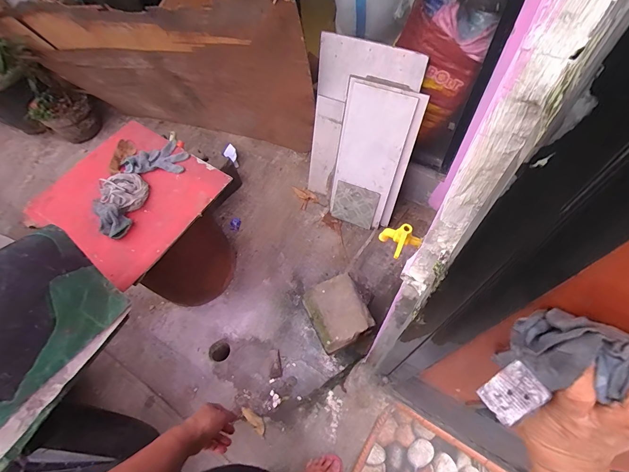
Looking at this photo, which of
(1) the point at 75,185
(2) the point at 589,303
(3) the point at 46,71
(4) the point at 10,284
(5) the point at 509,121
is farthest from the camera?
(3) the point at 46,71

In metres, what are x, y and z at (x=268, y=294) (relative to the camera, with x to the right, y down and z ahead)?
(-0.186, 0.235, 1.313)

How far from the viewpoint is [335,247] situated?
1.392 m

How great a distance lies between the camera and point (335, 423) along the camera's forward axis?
1.064 meters

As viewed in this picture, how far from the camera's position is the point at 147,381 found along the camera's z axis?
1188 mm

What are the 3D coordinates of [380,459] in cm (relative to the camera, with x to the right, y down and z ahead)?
(19.6, 66.2, 96.1)

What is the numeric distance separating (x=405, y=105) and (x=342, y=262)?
64.1 cm

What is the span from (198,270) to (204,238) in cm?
15.7

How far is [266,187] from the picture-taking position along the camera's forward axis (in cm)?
154.6

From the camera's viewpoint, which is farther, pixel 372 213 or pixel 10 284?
pixel 372 213

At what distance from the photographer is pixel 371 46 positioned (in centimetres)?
107.7

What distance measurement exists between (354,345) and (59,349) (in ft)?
2.912

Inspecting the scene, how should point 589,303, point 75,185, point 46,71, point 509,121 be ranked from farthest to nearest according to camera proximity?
1. point 46,71
2. point 75,185
3. point 589,303
4. point 509,121

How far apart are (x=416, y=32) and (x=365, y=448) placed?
128.3 centimetres

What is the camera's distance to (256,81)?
1360mm

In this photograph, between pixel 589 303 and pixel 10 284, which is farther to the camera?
pixel 10 284

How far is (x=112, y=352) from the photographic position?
1.161m

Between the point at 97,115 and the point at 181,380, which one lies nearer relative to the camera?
the point at 181,380

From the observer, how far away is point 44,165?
1471 mm

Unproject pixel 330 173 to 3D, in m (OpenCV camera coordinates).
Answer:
(0.071, -0.272, 1.423)

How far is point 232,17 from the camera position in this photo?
3.401 ft

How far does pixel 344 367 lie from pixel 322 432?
0.714 ft

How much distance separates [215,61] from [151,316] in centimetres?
101.1
